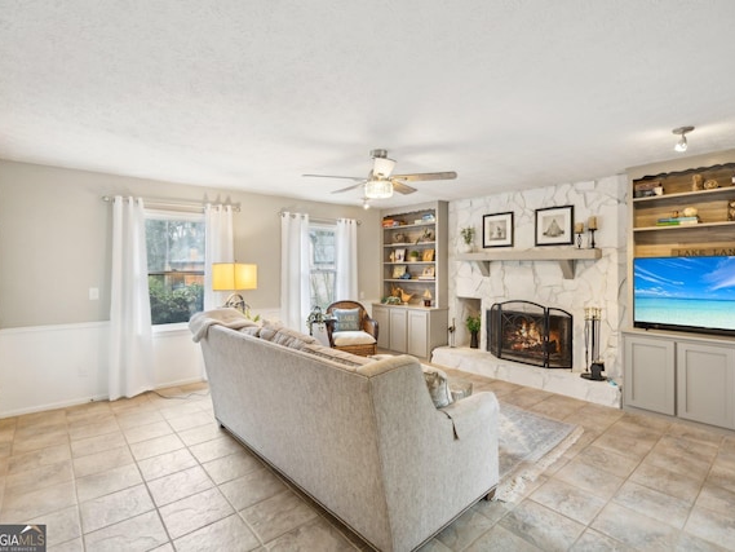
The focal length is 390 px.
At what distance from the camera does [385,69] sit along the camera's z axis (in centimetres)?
207

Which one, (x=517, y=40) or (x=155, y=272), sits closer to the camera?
(x=517, y=40)

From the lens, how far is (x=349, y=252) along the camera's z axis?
6291 mm

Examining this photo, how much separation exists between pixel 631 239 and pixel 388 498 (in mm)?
3684

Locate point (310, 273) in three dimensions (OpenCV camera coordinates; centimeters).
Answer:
(-86, -4, 600)

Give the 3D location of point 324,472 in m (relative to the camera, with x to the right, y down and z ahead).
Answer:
(-0.23, 1.08, 2.16)

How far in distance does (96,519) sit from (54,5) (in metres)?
2.62

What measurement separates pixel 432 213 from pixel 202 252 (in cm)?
345

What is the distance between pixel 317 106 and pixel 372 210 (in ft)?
14.0

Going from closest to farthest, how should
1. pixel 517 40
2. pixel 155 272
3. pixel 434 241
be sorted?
pixel 517 40
pixel 155 272
pixel 434 241

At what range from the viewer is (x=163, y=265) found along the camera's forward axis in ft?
15.8

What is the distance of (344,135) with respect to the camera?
306 centimetres

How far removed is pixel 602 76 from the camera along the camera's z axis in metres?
2.11

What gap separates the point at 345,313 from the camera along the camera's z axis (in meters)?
5.76

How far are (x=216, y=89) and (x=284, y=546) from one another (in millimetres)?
2580

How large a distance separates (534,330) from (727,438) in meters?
2.09

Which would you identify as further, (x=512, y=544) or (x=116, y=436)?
(x=116, y=436)

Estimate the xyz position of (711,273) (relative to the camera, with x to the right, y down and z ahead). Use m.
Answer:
(3.13, -0.02, 3.46)

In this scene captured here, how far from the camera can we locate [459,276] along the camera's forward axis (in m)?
5.99

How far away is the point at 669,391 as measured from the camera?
3.61 meters

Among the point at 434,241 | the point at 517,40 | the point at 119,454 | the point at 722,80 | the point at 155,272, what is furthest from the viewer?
the point at 434,241

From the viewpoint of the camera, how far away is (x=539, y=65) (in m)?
2.00

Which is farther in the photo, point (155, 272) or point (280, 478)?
point (155, 272)
